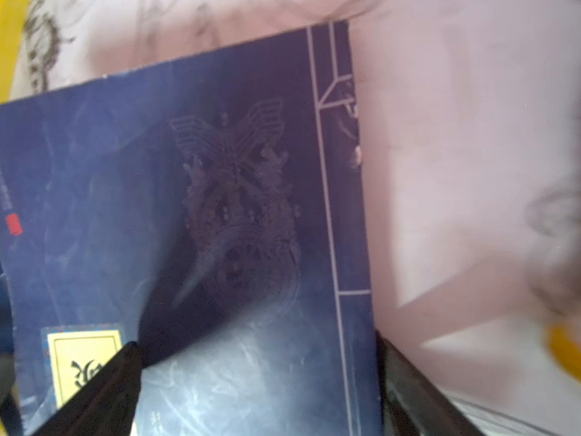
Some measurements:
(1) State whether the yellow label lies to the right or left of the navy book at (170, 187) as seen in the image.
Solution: Left.
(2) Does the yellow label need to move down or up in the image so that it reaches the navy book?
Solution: Up.
